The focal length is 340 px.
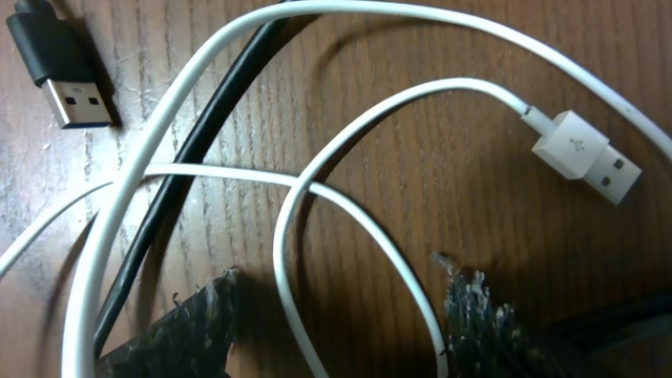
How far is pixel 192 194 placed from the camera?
0.323ft

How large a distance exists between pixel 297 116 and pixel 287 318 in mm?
58

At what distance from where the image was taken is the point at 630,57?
9.2 centimetres

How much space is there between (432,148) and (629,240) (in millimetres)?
61

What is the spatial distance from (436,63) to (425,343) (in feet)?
0.26

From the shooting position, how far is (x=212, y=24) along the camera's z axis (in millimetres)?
96

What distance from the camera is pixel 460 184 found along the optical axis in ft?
0.31

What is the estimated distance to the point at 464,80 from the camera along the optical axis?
93 mm

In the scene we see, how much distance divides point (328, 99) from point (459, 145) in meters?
0.04

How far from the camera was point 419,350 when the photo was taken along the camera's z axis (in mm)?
98

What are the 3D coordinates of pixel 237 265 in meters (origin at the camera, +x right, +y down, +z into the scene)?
(-0.027, 0.022, 0.098)

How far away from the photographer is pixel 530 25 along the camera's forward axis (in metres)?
0.09

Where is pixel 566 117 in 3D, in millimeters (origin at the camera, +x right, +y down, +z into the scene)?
(62, -19, 90)

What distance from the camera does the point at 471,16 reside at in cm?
9.2
